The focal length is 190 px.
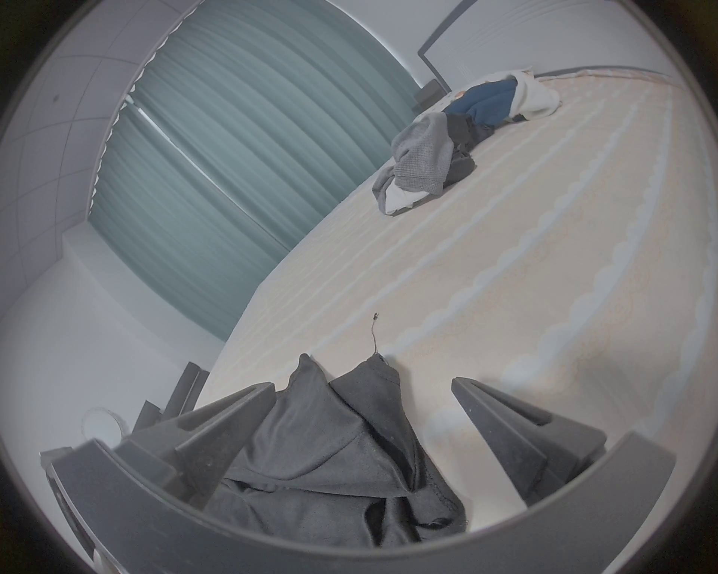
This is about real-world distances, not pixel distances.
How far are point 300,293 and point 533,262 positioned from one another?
1.510ft

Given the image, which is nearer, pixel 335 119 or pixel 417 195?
pixel 417 195

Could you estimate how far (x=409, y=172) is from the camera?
29.1 centimetres

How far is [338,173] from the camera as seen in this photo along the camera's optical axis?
137.8 cm

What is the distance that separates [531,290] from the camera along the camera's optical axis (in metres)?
0.112

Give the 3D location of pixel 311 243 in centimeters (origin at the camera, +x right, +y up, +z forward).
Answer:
(-22.0, 20.5, 88.7)

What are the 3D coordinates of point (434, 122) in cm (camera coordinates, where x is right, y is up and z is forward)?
(13.7, 29.7, 27.0)

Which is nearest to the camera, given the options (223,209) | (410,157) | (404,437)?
(404,437)

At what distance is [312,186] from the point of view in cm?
140.3

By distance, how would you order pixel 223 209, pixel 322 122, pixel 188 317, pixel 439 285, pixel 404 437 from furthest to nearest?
pixel 188 317
pixel 223 209
pixel 322 122
pixel 439 285
pixel 404 437

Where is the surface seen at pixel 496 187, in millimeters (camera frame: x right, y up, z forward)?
(184, 134, 208)

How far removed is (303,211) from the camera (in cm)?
149.9

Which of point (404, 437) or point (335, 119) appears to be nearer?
point (404, 437)

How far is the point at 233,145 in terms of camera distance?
1117 millimetres

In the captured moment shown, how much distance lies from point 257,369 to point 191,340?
2.346m

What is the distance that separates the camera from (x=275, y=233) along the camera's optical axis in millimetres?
1565

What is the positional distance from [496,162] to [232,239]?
1.893m

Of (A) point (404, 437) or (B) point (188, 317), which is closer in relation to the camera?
(A) point (404, 437)

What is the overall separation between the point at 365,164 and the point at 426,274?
1487mm

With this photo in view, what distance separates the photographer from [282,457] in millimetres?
160

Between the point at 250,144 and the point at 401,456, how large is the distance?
1792 millimetres

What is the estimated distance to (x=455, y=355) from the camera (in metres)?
0.130

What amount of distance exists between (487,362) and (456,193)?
26.5cm
